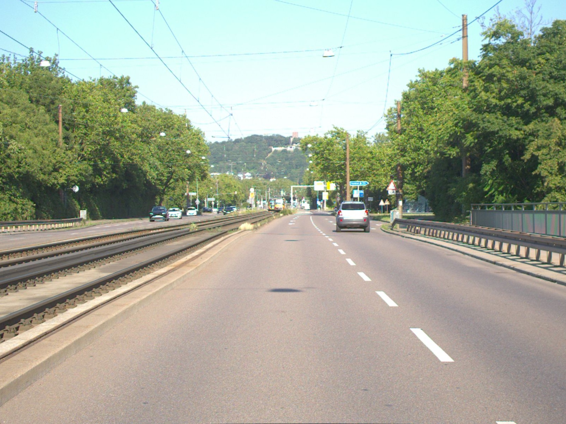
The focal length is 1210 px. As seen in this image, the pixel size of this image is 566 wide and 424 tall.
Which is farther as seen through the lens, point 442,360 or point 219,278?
point 219,278

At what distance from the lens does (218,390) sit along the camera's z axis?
969 cm

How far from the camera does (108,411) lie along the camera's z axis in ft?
28.3

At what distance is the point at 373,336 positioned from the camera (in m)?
13.3

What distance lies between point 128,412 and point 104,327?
430 centimetres

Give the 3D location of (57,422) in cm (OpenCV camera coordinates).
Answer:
(-155, 144, 836)

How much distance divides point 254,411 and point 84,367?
263 centimetres

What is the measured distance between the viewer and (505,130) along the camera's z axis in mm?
61580

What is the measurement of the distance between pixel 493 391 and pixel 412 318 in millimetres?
5590

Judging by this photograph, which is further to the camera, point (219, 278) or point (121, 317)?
point (219, 278)

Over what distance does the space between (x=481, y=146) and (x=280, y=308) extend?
52.3m

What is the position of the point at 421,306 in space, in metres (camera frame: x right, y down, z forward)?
(1.96, 1.33, 17.12)

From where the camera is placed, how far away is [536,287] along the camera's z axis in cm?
2156

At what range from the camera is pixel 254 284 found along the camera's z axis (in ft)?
69.5

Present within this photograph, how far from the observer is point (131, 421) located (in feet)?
27.7

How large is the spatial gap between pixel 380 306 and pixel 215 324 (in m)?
3.36

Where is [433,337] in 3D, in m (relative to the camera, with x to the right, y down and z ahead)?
(1.65, 1.37, 13.30)

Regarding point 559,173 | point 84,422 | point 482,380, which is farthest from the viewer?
point 559,173

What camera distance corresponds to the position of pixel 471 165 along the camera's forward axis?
2907 inches

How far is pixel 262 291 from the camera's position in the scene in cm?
1966

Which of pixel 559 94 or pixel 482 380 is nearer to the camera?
pixel 482 380

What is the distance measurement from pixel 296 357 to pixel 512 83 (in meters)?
50.0

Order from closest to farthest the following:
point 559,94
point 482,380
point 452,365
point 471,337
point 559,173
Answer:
point 482,380, point 452,365, point 471,337, point 559,173, point 559,94
